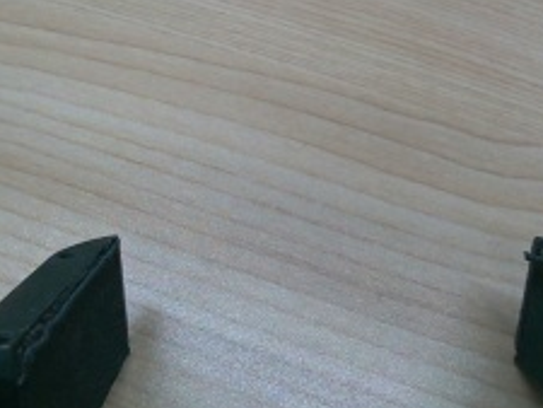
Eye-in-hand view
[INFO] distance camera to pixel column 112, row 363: 0.09 meters
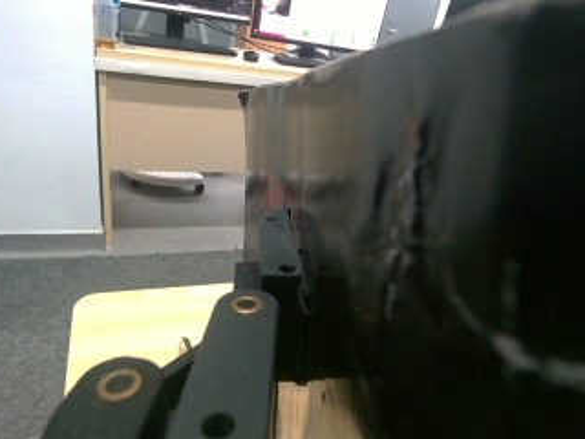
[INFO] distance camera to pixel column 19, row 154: 1.24 meters
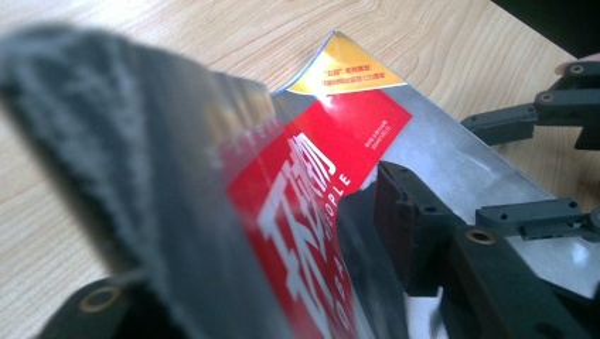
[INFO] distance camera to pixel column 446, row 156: 0.17 meters
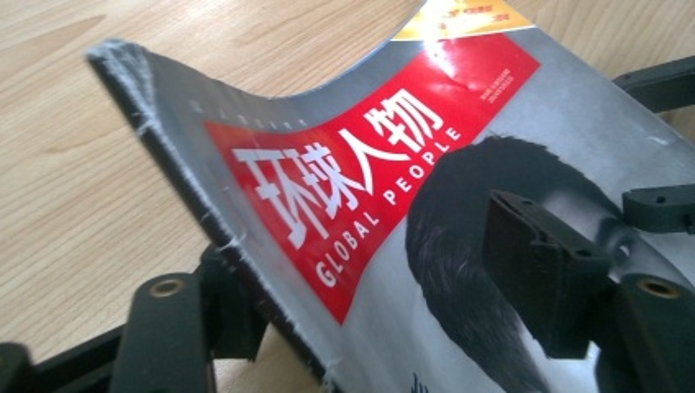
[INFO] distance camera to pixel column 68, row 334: 0.11 meters
